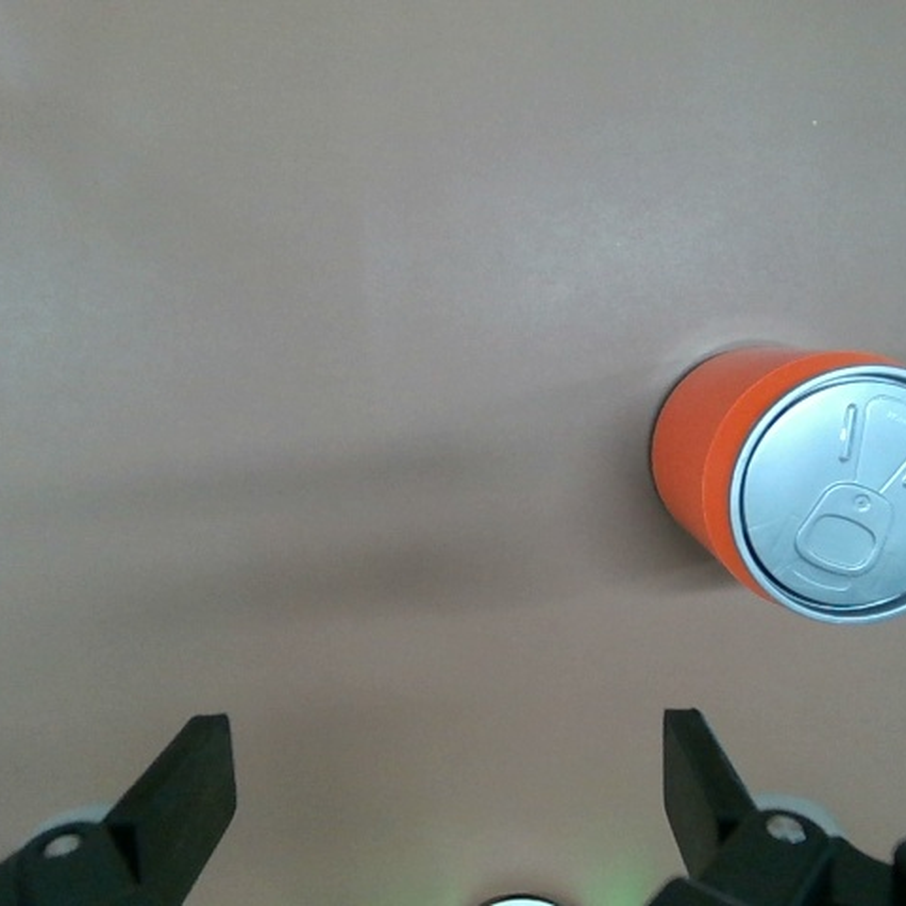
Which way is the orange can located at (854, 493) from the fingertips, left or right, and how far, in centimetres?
Right by 23.6 centimetres
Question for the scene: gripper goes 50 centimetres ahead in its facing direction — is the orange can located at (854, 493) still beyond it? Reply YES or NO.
NO
